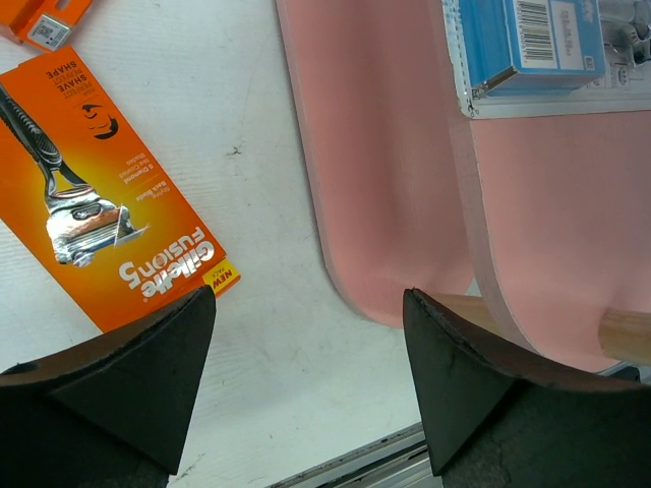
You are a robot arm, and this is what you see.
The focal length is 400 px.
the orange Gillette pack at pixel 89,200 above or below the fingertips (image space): above
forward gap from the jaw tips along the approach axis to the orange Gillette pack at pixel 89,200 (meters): 0.109
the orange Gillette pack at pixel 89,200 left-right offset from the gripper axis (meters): left by 0.153
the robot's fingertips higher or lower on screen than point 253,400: higher
